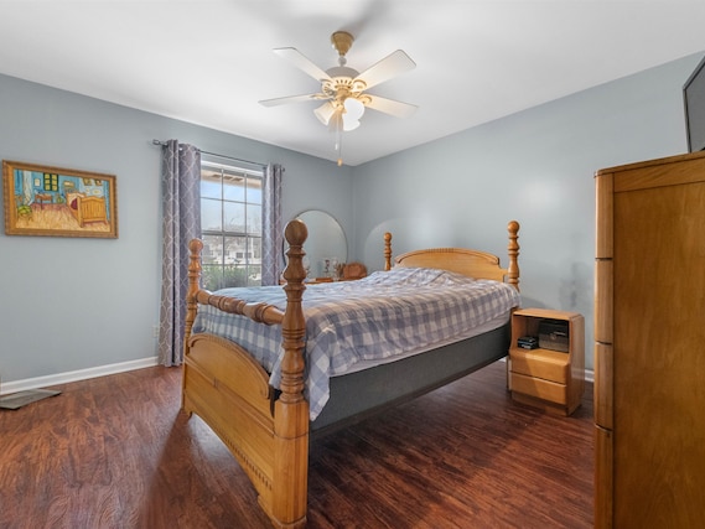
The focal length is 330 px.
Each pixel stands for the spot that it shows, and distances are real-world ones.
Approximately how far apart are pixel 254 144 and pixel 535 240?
351 centimetres

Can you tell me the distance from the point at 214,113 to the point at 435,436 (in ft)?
11.9

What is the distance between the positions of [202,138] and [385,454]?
3.73 meters

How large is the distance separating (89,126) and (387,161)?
340 cm

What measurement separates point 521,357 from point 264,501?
2.06 metres

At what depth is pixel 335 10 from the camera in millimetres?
1996

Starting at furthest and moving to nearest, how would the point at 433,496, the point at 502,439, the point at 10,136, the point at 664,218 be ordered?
the point at 10,136 → the point at 502,439 → the point at 433,496 → the point at 664,218

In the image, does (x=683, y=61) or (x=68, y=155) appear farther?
(x=68, y=155)

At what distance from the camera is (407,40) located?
7.43 feet

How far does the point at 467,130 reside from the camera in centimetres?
381

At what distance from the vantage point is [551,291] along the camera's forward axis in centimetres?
312

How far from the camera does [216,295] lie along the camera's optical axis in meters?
2.11

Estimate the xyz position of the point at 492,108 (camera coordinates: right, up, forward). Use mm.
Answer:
(1437, 1597, 3280)

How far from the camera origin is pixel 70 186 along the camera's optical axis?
10.1ft

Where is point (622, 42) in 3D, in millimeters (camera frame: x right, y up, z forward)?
(1932, 1585, 2248)

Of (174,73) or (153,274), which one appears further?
(153,274)

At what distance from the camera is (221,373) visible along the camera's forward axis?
73.0 inches

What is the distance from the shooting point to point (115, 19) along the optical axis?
216cm

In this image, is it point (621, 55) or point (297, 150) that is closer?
point (621, 55)

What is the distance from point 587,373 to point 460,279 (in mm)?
1384

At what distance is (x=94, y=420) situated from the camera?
2.31 meters

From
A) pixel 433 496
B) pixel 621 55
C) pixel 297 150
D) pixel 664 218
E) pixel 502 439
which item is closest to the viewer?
pixel 664 218

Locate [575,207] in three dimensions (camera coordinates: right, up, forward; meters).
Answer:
(2.07, 0.53, 2.94)
